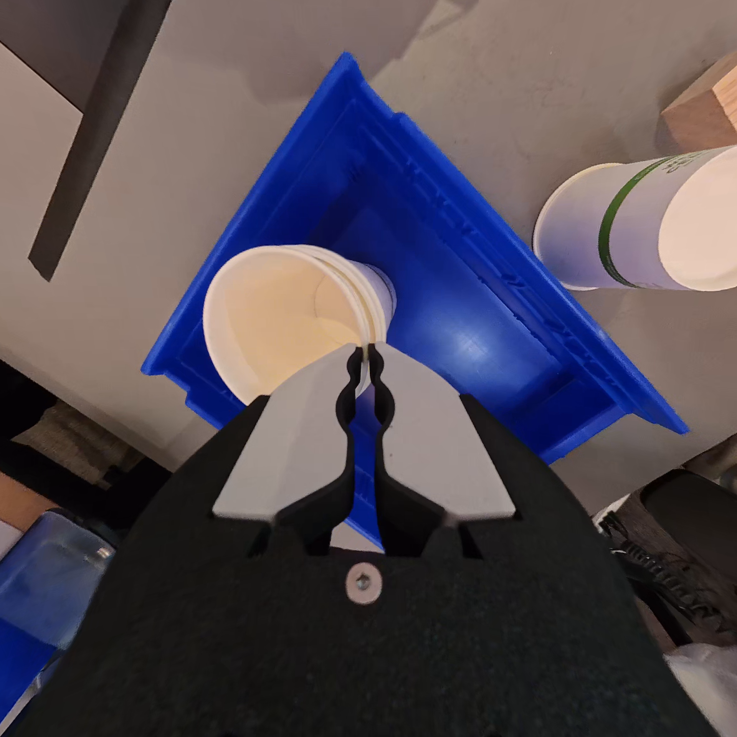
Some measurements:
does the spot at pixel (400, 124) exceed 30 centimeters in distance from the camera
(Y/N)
N

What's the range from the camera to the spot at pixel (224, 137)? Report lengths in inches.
9.4 inches

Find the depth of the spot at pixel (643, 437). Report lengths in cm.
30.3 centimeters

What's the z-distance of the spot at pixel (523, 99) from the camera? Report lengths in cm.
21.6 centimeters

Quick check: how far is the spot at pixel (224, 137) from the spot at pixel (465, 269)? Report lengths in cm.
21.6 centimeters

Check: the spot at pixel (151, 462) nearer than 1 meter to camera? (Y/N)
Y

